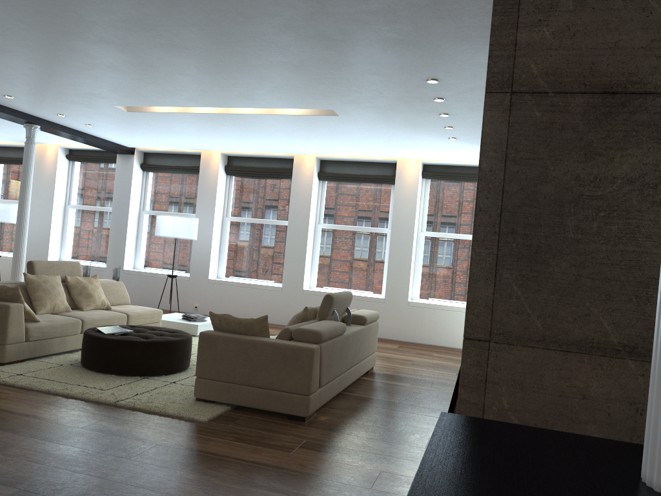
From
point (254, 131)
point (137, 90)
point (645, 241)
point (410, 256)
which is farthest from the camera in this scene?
point (410, 256)

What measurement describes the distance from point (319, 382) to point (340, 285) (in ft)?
17.9

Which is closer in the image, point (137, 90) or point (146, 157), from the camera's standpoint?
point (137, 90)

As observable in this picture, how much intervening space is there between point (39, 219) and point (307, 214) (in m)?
5.74

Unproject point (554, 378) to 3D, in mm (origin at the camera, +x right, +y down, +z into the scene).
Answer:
(872, 508, 2225)

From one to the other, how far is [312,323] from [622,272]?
3.25 metres

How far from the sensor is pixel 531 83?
229cm

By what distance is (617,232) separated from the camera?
86.0 inches

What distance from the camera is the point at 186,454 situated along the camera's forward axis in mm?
3538

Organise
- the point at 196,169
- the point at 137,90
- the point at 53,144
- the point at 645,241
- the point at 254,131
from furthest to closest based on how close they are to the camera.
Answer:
the point at 53,144, the point at 196,169, the point at 254,131, the point at 137,90, the point at 645,241

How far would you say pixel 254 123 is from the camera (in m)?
7.75

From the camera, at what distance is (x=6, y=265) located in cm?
1182

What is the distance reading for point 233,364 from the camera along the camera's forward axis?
181 inches

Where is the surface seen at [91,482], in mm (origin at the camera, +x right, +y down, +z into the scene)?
(-1262, 1238, 3028)

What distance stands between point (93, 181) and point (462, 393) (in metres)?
11.0

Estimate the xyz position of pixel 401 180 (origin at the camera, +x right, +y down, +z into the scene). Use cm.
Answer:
(119, -113, 955)

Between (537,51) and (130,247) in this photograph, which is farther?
(130,247)

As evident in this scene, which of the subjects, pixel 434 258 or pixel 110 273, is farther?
pixel 110 273

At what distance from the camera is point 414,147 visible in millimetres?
8400

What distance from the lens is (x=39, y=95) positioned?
288 inches

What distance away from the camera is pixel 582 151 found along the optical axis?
7.31ft

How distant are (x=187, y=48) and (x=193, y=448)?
131 inches

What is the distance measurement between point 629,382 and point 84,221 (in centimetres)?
1143
